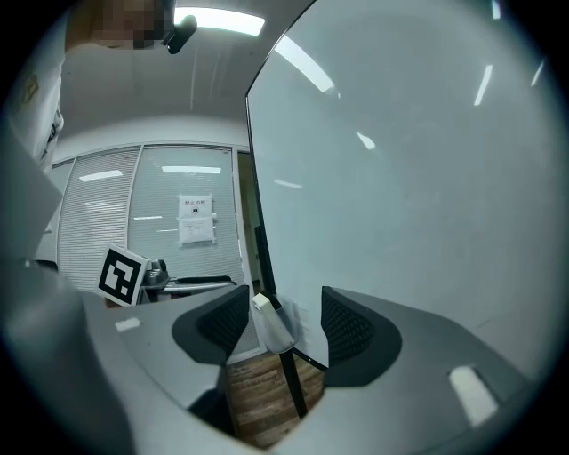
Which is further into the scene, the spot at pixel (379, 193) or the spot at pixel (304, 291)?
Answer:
the spot at pixel (304, 291)
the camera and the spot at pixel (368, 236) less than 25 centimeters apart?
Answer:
yes
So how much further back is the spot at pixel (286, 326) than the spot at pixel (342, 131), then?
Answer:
approx. 7.3 centimeters
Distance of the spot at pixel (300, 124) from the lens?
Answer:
approx. 20.4 centimeters
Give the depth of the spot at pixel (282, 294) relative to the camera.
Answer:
approx. 28.2 centimeters
